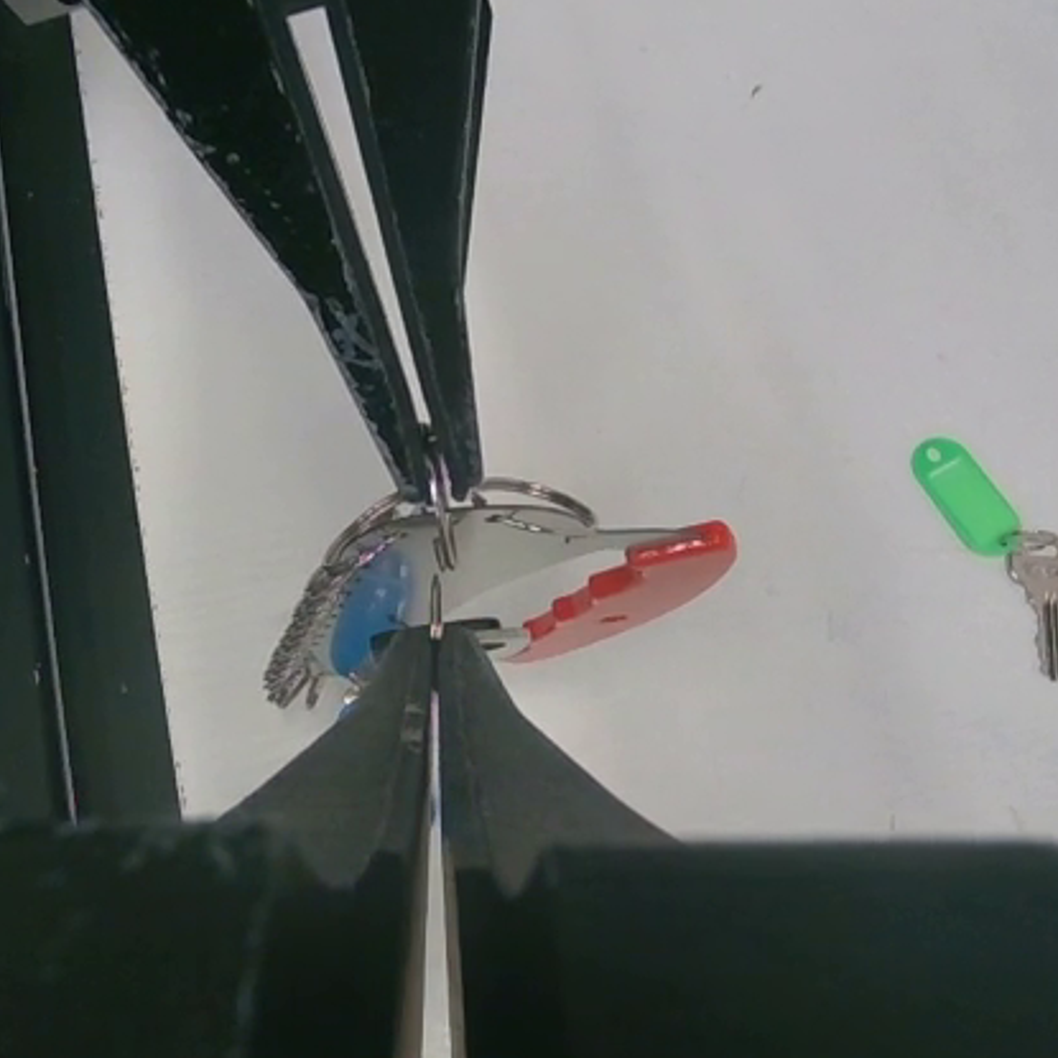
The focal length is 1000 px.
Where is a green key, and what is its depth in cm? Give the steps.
Position in the image: (947, 472)
Endpoints: (923, 444), (1009, 552)
Size in the image = √((1009 - 923)² + (552 - 444)²) = 138 px
Real size ≈ 4.8 cm
Distance = focal length × real size / size in the image = 1000 × 4.8 / 138 = 34.8 cm
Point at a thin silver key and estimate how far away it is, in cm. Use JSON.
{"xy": [1043, 557], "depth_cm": 35.3}
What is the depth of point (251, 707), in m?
0.32
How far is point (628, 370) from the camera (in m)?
0.37
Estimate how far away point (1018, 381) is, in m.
0.38
